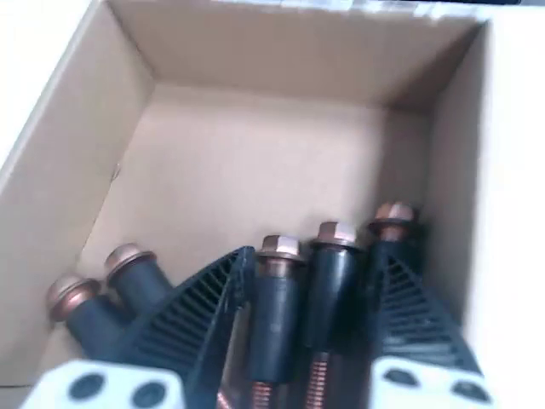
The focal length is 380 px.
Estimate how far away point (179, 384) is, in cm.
7.4
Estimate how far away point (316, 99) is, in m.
0.20
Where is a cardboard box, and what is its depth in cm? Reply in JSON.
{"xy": [196, 128], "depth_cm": 19.7}
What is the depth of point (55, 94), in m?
0.16
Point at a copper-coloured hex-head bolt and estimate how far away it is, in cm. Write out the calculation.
Location: (71, 290)
Endpoints: (47, 310), (88, 278)
Apparent size = √((88 − 47)² + (310 − 278)²) = 52 px
Actual size ≈ 2.1 cm
Distance = focal length × actual size ÷ apparent size = 380 × 2.1 ÷ 52 = 15.3 cm
